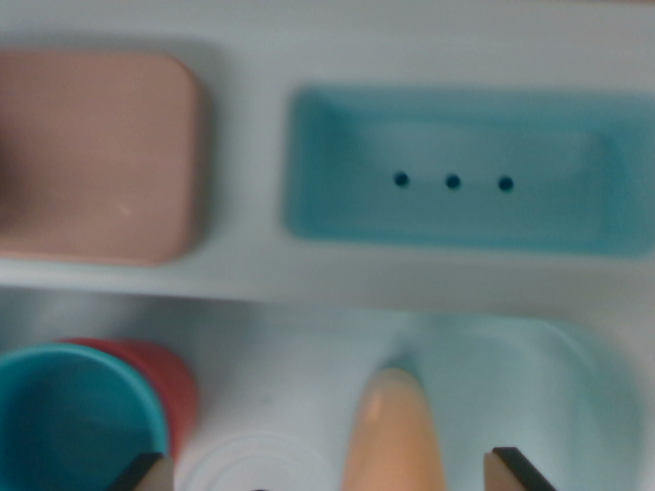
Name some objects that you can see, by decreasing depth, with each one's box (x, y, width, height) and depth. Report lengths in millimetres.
toy kitchen sink: [0, 0, 655, 491]; 193 mm
brown plastic tray: [0, 50, 201, 215]; 141 mm

